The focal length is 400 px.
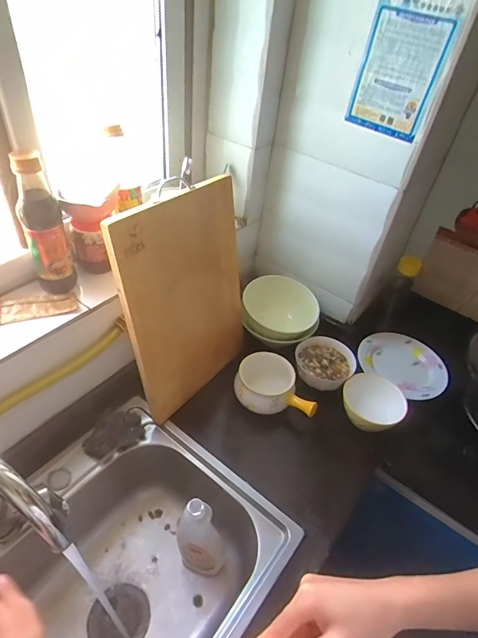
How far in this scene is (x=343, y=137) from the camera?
0.860 meters

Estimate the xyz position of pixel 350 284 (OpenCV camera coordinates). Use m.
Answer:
(0.287, -0.088, 1.019)

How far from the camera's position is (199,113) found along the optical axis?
89.7cm

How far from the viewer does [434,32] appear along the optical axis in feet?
2.198

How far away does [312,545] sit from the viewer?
2.321 ft

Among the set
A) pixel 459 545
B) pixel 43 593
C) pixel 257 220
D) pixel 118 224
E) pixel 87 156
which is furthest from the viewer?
pixel 257 220

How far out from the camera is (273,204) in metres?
1.014

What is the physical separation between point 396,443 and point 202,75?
877mm

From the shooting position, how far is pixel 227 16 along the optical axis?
2.879 ft

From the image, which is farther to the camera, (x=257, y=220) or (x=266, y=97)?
(x=257, y=220)

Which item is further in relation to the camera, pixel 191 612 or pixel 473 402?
pixel 473 402

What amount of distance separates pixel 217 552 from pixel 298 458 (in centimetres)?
25.8

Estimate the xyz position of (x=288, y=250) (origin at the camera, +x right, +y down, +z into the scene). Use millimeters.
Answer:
(135, -185, 1074)

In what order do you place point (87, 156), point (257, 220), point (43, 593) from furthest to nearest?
point (257, 220) → point (87, 156) → point (43, 593)

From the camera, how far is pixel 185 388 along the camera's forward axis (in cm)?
84.0

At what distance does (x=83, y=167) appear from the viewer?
3.101 ft

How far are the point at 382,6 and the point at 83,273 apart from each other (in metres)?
0.712

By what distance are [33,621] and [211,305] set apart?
0.568m

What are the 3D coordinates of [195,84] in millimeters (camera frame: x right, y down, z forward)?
(-94, -504, 853)

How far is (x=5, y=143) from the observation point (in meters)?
0.594

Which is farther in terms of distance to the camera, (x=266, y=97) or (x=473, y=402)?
(x=473, y=402)

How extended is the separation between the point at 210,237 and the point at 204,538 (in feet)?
1.833

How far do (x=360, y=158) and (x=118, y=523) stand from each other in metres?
0.957
